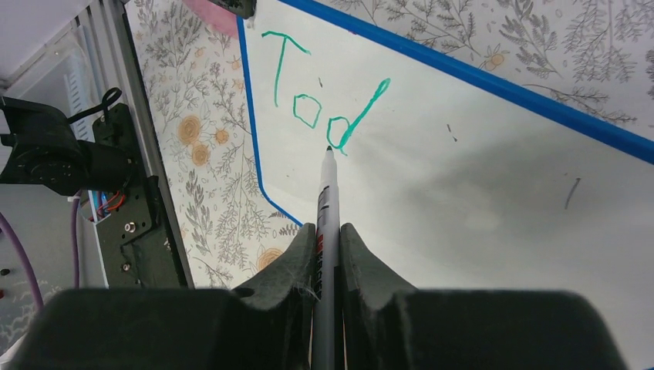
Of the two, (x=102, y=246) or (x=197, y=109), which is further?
(x=102, y=246)

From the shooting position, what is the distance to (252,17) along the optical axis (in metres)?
0.205

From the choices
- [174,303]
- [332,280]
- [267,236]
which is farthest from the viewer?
[267,236]

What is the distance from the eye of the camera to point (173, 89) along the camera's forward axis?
45.8 cm

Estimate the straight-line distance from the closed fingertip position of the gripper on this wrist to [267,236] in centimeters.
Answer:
24.1

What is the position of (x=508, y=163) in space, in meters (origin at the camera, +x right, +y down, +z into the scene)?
(0.081, -0.012, 0.150)

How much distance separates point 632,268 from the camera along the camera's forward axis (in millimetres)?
145

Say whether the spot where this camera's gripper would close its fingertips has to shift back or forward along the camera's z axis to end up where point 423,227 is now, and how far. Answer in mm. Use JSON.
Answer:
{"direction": "forward", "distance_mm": 62}

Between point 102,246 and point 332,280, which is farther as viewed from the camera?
point 102,246

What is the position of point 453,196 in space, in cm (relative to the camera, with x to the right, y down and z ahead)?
(6.8, 0.4, 18.2)

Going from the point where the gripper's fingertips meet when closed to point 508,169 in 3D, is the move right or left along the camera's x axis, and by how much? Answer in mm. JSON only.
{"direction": "right", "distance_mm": 83}

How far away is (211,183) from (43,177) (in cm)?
17.2

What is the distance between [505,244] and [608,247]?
43 millimetres

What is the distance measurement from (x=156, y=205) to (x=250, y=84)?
0.911 feet

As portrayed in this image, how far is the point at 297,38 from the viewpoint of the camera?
7.53 inches

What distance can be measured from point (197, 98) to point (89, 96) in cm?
22.2

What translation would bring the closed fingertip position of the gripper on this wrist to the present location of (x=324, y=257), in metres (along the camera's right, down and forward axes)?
(-0.001, 0.005, -0.034)

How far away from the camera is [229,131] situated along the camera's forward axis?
41.3 centimetres

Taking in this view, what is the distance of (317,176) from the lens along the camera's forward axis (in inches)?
10.34

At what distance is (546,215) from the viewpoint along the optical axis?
0.509 ft

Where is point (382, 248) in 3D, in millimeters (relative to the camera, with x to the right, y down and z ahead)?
(40, 46, 254)

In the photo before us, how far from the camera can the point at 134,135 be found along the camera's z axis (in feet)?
1.542

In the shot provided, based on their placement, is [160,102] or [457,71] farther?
[160,102]

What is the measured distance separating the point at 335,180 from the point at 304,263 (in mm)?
68

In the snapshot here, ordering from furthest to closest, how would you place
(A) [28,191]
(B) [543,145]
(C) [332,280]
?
(A) [28,191], (B) [543,145], (C) [332,280]

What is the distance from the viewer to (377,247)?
10.22 inches

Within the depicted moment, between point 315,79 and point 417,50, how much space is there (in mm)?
73
